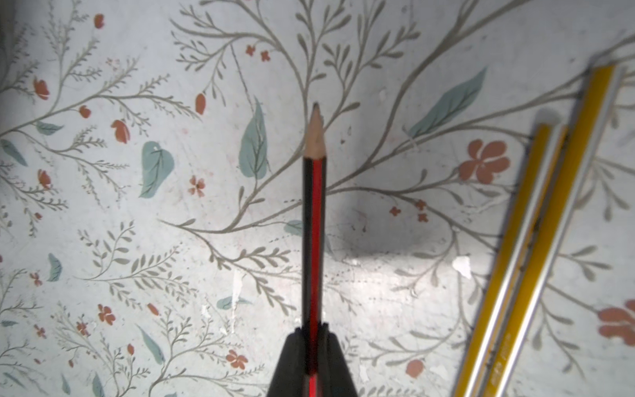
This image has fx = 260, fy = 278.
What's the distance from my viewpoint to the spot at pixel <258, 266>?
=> 13.5 cm
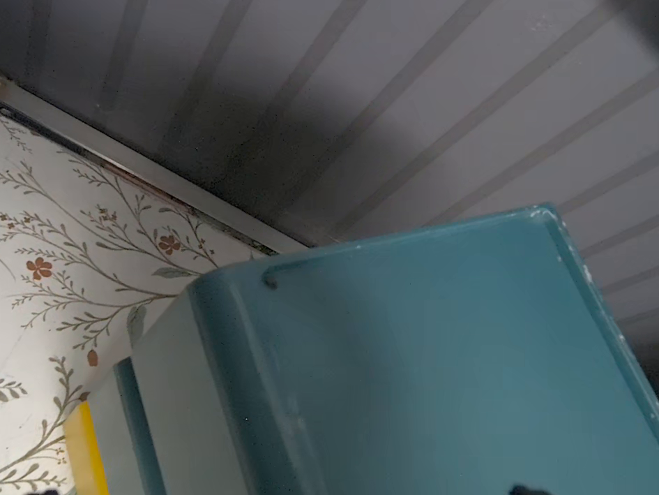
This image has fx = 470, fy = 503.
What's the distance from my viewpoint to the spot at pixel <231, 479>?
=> 10.8 cm
